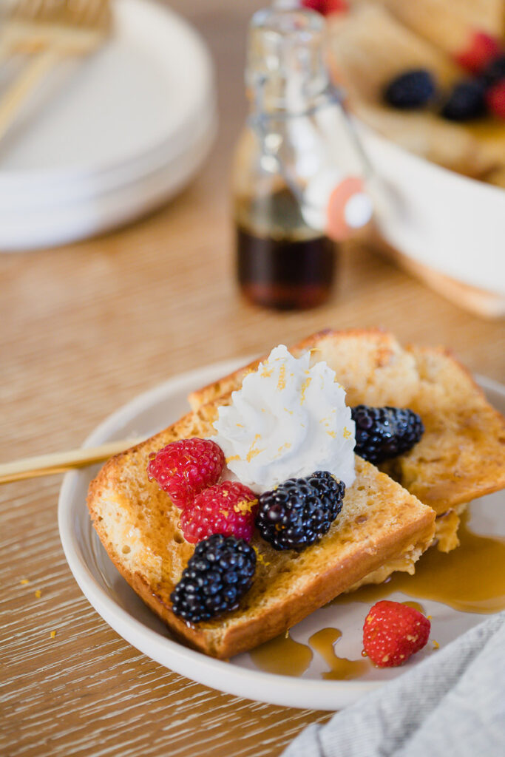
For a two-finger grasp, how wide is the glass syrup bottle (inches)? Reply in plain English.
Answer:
I'd put it at 2.3 inches.
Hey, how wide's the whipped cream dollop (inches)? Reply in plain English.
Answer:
I'd put it at 1.7 inches.
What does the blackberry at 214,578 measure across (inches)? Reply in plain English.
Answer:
I'd put it at 0.8 inches.
